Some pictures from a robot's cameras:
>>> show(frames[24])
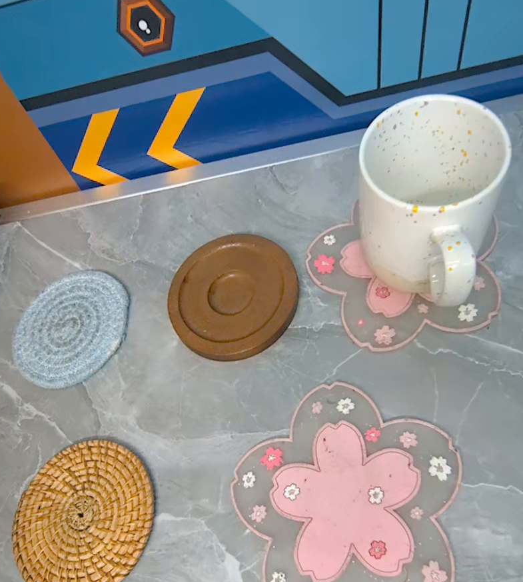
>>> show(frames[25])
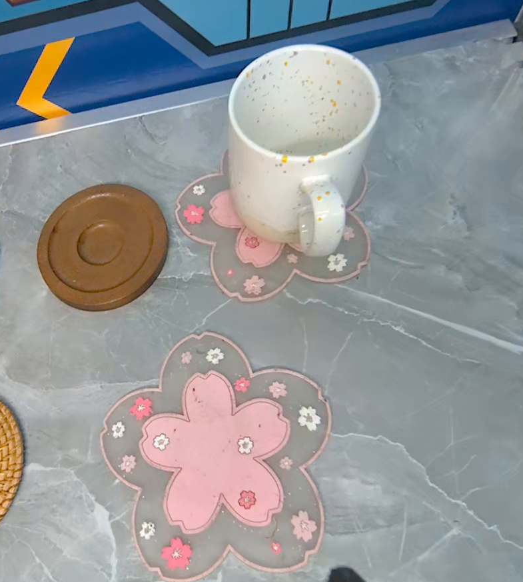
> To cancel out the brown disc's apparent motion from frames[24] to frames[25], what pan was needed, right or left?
Left
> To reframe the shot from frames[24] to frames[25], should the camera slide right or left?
Right
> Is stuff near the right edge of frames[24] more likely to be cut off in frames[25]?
No
